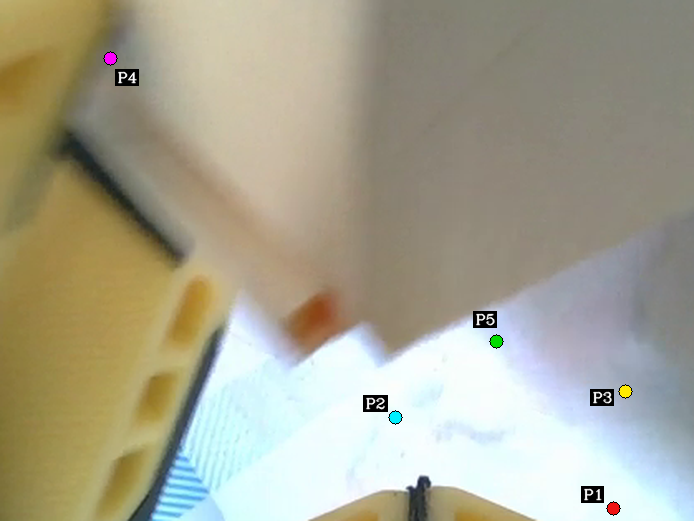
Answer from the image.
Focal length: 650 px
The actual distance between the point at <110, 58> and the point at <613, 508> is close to 96 millimeters.
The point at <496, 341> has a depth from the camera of 106 millimeters.
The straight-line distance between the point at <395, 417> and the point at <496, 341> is 58 millimeters.
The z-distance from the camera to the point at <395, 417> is 157 millimeters.
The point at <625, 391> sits 86 millimeters from the camera.
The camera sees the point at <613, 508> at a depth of 101 millimeters.
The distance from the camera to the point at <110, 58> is 55 millimeters.
